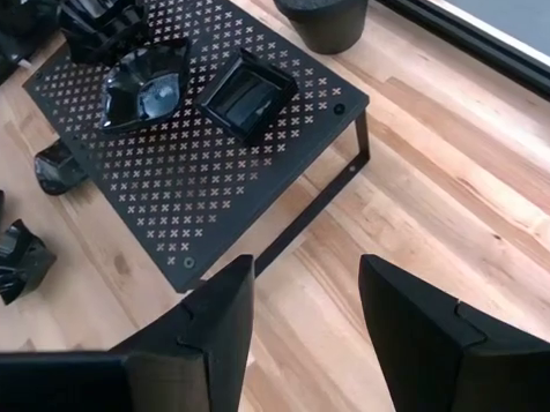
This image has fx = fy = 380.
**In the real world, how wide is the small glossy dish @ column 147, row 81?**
7.9 centimetres

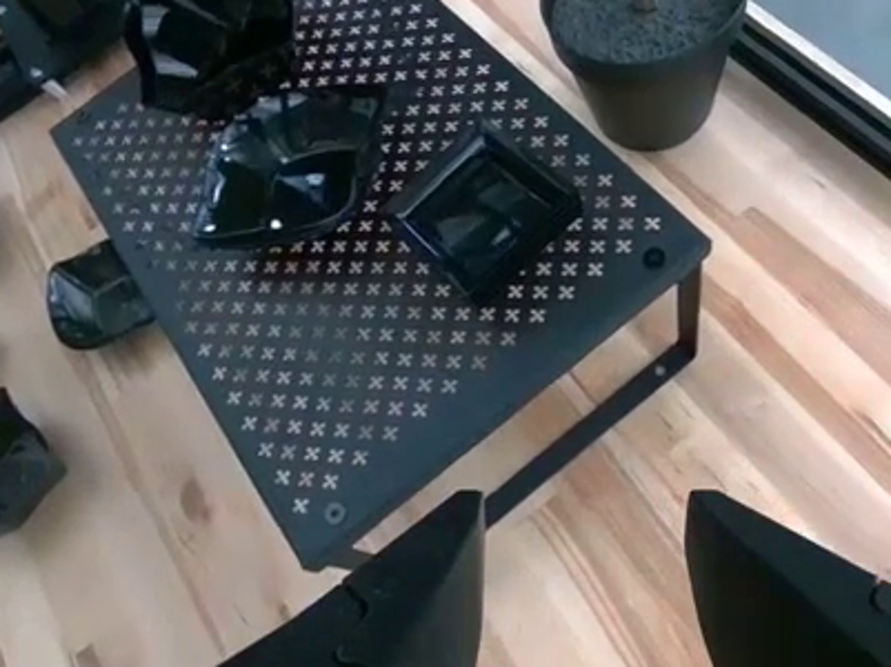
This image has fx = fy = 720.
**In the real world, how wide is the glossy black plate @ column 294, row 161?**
7.8 centimetres

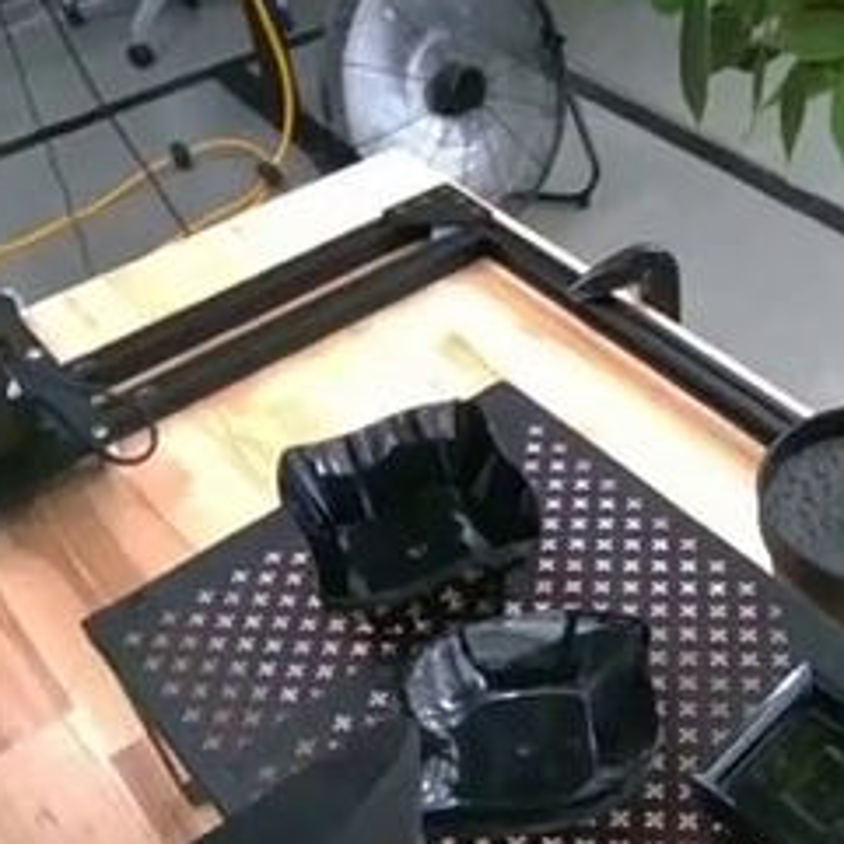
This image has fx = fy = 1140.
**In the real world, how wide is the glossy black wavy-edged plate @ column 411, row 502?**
8.8 centimetres

